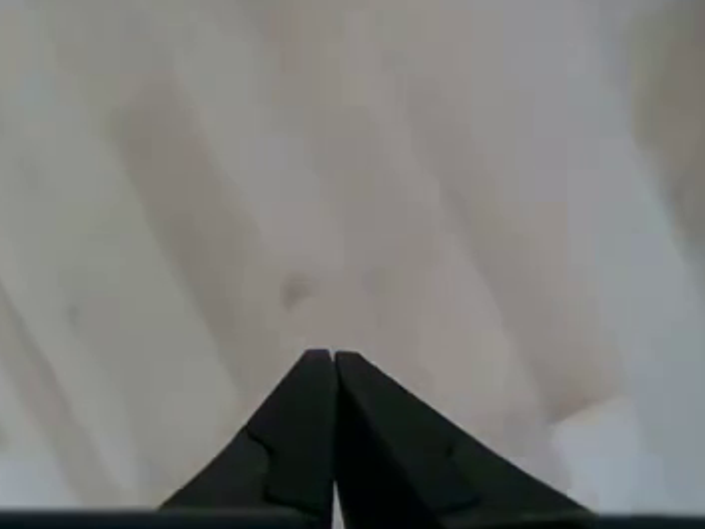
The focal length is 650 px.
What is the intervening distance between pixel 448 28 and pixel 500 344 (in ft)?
0.52

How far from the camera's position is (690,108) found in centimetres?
32.3

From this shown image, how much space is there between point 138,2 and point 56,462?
0.854 feet

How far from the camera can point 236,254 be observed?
338mm

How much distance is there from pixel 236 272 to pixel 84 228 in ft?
0.28

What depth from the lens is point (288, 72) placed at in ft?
1.06

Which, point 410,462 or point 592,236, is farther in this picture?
point 592,236

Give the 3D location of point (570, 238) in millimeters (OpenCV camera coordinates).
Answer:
(106, -13, 334)

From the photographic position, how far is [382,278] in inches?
13.33

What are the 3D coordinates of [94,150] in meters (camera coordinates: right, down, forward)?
(-0.136, -0.060, 0.330)

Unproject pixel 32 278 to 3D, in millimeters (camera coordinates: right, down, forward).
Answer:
(-178, 8, 342)

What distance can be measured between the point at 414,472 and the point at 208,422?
1.007 feet

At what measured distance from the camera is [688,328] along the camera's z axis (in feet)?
1.12

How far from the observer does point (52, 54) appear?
32.2 centimetres

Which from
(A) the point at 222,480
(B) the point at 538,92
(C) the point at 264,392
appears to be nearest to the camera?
(A) the point at 222,480

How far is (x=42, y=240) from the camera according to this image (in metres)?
0.34

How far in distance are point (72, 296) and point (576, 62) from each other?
0.931 ft

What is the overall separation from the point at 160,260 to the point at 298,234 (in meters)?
0.08

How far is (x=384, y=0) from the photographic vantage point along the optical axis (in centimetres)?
31.7

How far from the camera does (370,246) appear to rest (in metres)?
0.34

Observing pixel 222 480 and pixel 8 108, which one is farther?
pixel 8 108

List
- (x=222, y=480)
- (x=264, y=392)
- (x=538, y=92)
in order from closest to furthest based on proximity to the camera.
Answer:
(x=222, y=480) < (x=538, y=92) < (x=264, y=392)

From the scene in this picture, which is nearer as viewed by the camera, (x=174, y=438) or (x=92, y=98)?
(x=92, y=98)
